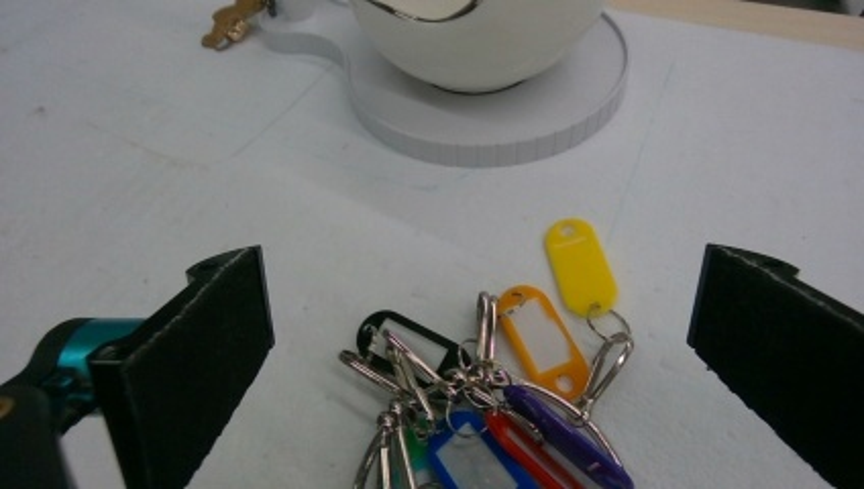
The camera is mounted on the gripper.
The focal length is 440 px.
Question: Can you estimate how wide the yellow tag at (573, 251) actually is in inches?
Answer: 0.9 inches

Question: i need the depth for the yellow tag at (573, 251)
Measure in inches.
Answer: 7.5 inches

